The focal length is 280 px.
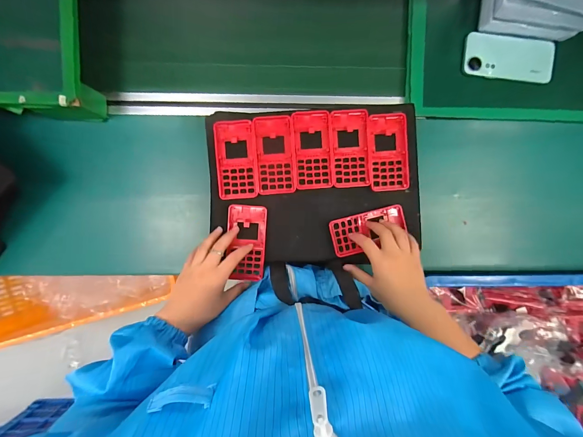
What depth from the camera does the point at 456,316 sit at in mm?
522

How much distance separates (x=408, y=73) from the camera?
52.3cm

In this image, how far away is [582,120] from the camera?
1.806 ft

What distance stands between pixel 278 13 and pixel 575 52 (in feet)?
1.939

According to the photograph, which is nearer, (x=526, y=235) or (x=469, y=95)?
(x=469, y=95)

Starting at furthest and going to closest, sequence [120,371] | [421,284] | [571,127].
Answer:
[571,127], [421,284], [120,371]

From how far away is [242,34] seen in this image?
0.624 meters

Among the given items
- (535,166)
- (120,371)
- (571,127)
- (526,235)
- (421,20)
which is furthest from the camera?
(526,235)

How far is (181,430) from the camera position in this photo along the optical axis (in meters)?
0.179

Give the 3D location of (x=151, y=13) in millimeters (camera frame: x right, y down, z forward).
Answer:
(-265, -389, 526)

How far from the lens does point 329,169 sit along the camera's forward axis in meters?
0.457

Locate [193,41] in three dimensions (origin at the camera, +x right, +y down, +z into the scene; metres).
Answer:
(-0.209, -0.377, 0.593)

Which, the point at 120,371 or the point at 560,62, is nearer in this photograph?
the point at 120,371

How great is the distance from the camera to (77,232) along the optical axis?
61.2 centimetres

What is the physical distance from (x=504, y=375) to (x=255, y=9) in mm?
762

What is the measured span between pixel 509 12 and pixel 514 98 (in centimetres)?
19.0

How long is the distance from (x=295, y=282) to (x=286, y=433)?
244mm

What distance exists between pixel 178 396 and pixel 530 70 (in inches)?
28.11

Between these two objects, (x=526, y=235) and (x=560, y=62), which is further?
(x=526, y=235)

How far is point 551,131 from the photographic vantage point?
60.3 centimetres

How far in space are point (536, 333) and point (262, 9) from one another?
0.856m

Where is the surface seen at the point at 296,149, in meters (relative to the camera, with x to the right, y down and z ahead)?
(0.009, -0.113, 0.453)

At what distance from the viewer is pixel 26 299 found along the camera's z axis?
100.8 cm
